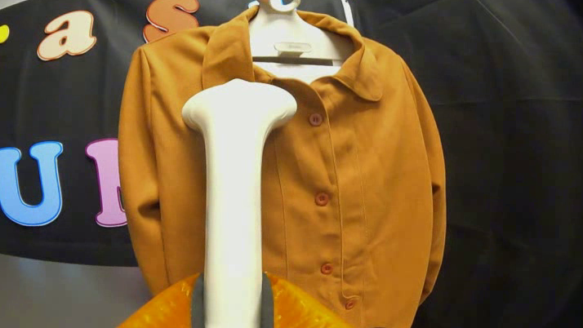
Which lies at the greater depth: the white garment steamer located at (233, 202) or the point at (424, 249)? The point at (424, 249)
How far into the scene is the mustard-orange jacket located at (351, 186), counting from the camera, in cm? Around 31.3 cm
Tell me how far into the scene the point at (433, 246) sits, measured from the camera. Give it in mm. Around 393 mm
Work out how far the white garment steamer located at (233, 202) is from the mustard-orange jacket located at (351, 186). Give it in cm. Around 20.7 cm
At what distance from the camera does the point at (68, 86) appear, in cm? Around 60.6 cm
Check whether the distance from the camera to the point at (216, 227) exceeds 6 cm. Yes
